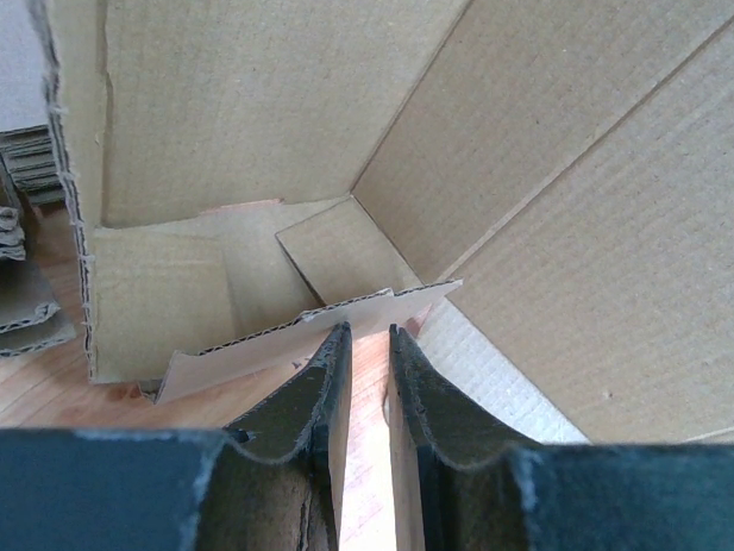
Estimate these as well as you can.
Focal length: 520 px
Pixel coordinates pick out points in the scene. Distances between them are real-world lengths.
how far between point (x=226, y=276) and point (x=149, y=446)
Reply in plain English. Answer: Around 13.3 cm.
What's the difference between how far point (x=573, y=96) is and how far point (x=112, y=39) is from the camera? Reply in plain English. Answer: 3.0 cm behind.
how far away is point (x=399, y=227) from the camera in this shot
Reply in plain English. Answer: About 18.3 cm.
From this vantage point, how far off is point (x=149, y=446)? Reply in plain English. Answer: I'd say 3.4 cm.
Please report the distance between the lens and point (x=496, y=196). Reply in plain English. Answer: About 14.8 cm from the camera.
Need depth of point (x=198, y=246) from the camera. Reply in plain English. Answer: It's 16.1 cm away.
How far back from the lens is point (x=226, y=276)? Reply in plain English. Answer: That's 16.3 cm.
